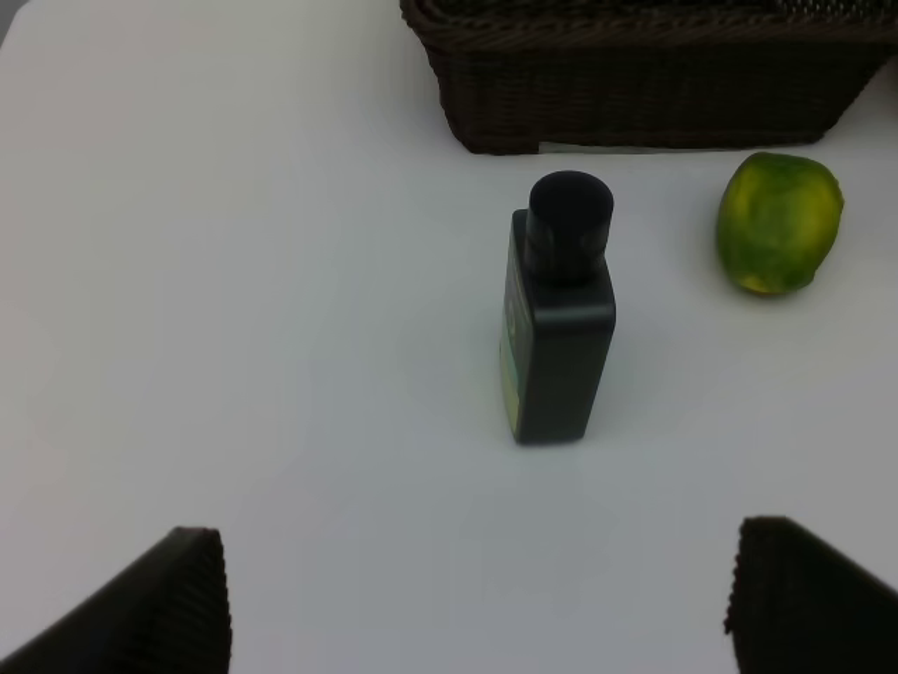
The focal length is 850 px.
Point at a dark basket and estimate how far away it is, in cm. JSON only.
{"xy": [646, 84], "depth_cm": 48.1}
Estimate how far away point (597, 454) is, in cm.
41.0
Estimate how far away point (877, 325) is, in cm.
45.9
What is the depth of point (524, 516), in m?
0.391
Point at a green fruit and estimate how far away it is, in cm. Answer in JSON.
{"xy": [778, 222], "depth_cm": 43.4}
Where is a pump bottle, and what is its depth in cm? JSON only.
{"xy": [556, 318], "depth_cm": 33.4}
